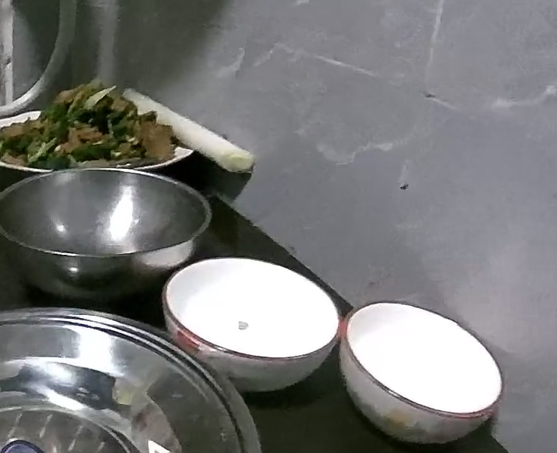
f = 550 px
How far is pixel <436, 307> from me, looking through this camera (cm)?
30.5 cm
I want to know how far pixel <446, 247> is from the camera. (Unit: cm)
29.6 cm
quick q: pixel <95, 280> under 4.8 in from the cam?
no
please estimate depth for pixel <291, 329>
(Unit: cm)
28.5 cm
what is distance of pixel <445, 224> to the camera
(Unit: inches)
11.7 in
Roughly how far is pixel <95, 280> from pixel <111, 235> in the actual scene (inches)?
3.1 in
